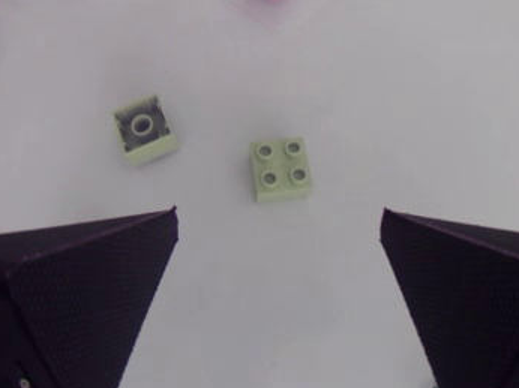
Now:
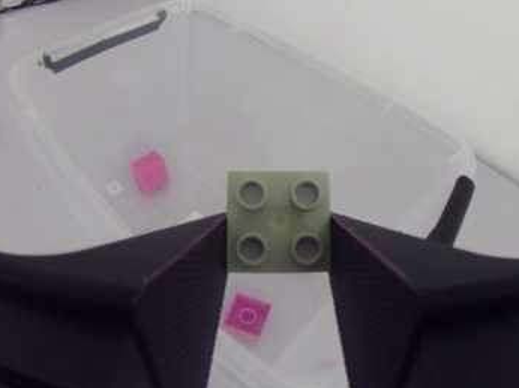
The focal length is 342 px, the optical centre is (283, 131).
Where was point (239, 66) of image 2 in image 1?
out of view
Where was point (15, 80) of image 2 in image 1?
out of view
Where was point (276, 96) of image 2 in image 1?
out of view
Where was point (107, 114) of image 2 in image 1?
out of view
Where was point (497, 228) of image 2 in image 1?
out of view
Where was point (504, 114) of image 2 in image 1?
out of view
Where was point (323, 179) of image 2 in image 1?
moved
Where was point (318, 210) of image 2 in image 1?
moved
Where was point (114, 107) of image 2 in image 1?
out of view
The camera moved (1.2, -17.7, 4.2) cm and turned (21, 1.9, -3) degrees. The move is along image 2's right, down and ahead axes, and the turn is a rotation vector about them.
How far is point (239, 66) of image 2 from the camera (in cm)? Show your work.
In image 1: out of view, so can't triangulate
Estimated depth ≈ 28.6 cm
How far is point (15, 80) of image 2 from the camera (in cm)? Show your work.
In image 1: out of view, so can't triangulate
Estimated depth ≈ 17.7 cm
